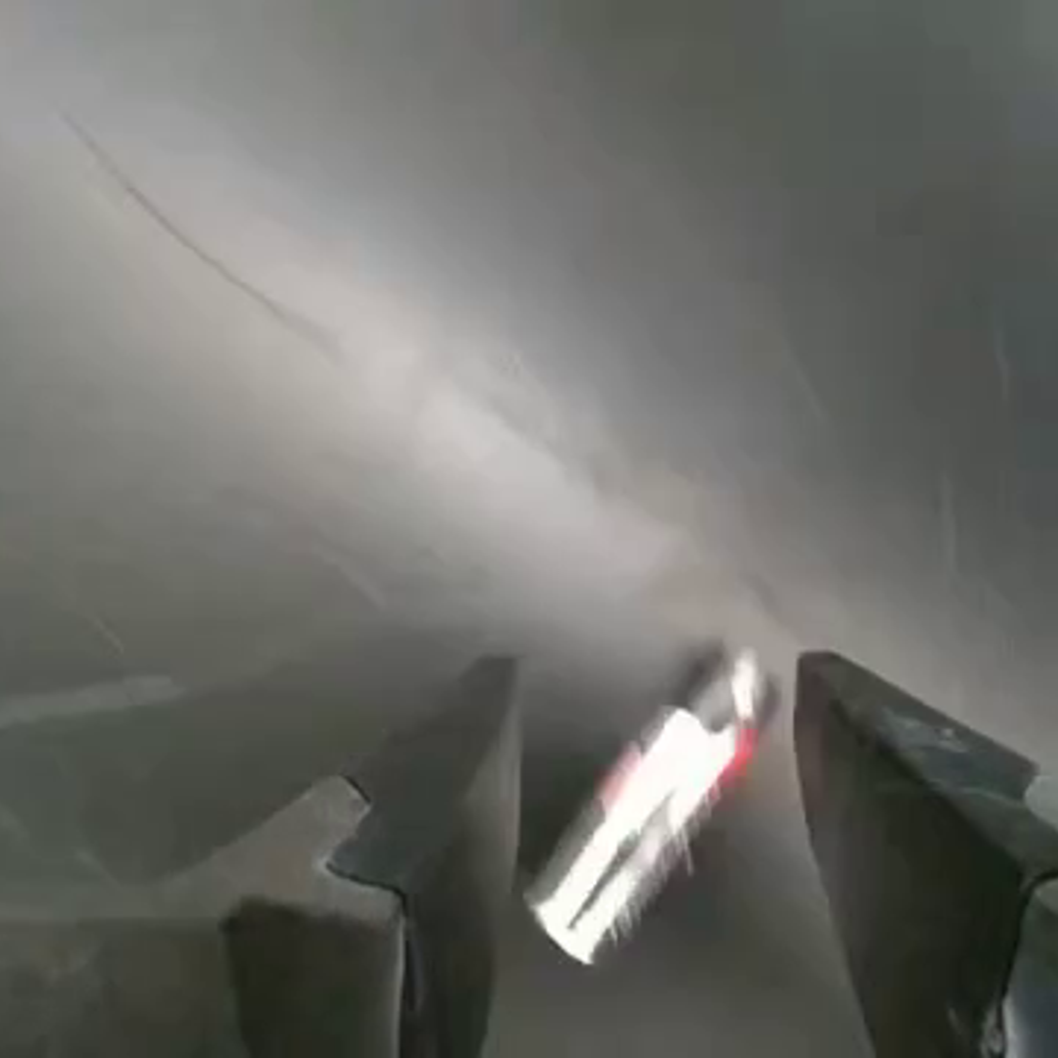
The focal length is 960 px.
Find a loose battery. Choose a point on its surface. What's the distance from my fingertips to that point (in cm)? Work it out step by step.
Where the fingertips would meet: pixel (655, 706), depth: about 10.9 cm
Loose battery: pixel (642, 800), depth: about 15.5 cm
Ahead = object depth - fingertip depth = 15.5 - 10.9 = 4.6 cm
Right of the fingertips: about 0.2 cm
Down from the fingertips: about 2.3 cm
Straight-line distance = sqrt(ahead^2 + right^2 + down^2) = sqrt(4.6^2 + 0.2^2 + 2.3^2) = 5.1 cm
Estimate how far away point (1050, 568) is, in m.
0.169
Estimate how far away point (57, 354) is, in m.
0.156
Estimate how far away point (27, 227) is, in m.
0.159
